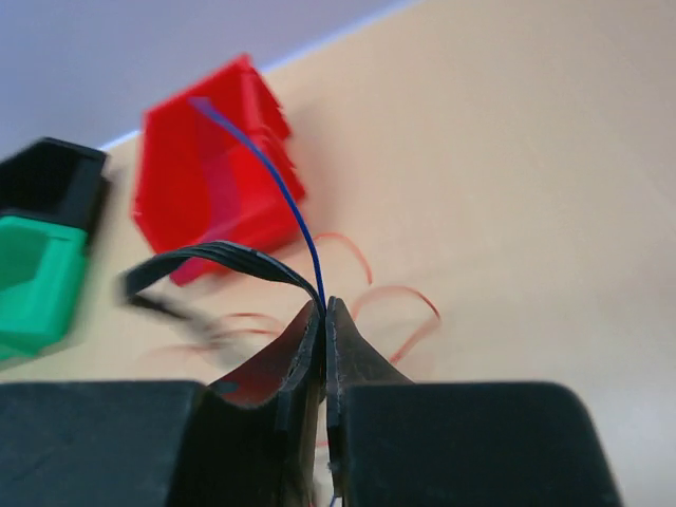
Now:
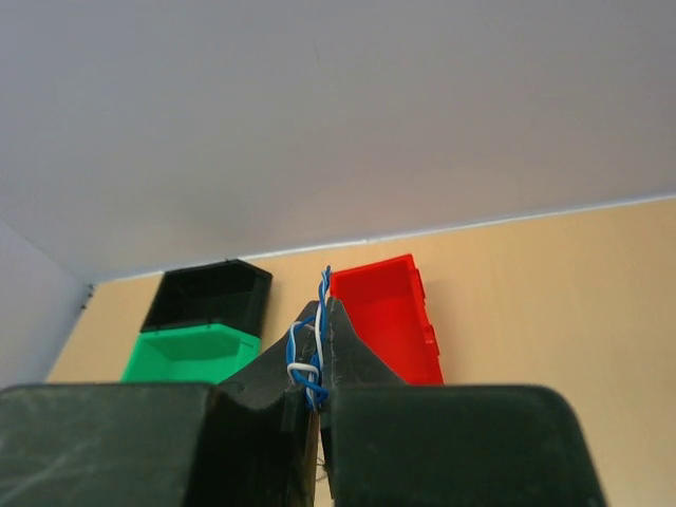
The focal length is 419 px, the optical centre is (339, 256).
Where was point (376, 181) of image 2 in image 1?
out of view
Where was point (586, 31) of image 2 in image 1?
out of view
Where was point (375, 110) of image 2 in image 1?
out of view
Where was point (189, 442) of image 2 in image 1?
on the gripper
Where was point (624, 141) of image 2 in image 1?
out of view
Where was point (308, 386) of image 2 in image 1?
on the gripper
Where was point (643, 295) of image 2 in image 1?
[578, 21]
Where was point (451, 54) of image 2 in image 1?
out of view
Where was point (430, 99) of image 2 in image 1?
out of view
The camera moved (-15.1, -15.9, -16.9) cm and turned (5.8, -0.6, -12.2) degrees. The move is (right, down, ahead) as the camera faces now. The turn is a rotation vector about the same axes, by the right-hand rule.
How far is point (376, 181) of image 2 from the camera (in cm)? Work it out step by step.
Same point in image 1: out of view, so can't triangulate
Depth ≈ 62.0 cm
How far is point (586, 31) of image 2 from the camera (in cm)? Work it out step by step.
Same point in image 1: out of view, so can't triangulate
Depth ≈ 42.8 cm
